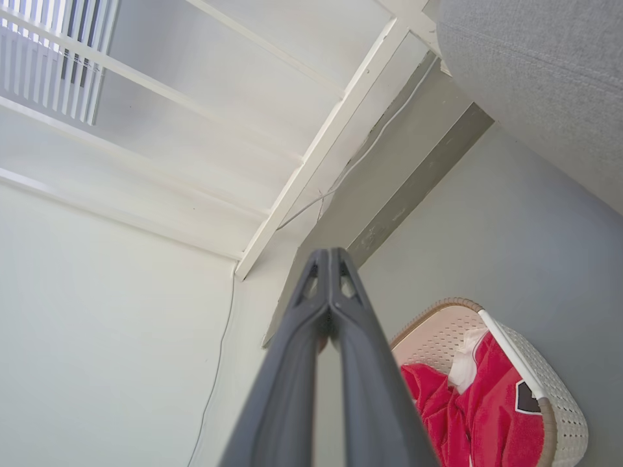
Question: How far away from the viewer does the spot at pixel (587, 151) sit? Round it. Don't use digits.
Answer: twenty-one centimetres

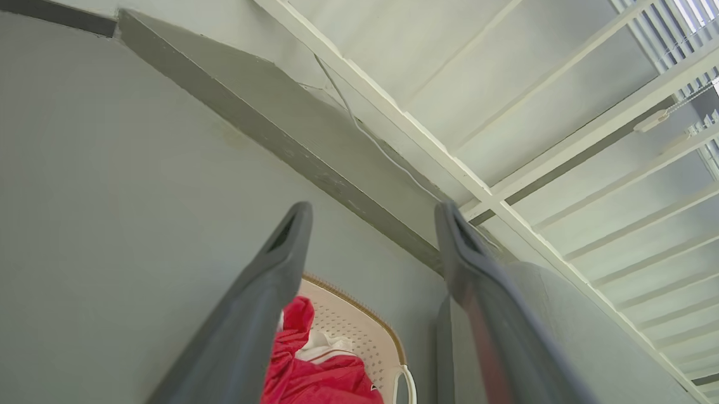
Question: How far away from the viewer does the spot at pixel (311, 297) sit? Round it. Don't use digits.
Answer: forty-nine centimetres

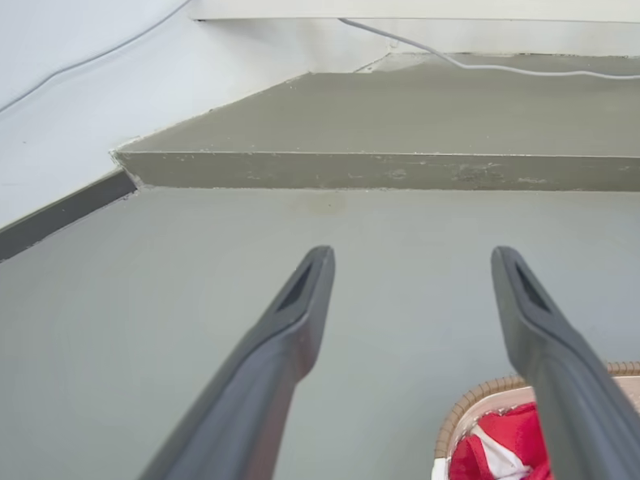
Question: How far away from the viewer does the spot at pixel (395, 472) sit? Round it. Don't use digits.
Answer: forty centimetres

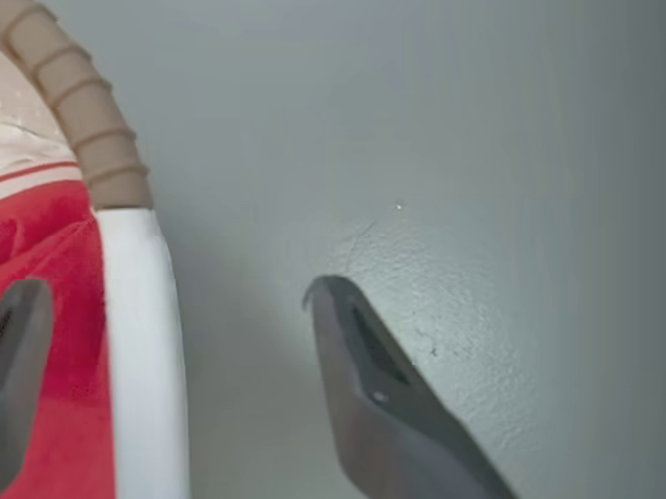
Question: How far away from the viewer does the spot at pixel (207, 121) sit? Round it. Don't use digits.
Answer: twenty-four centimetres

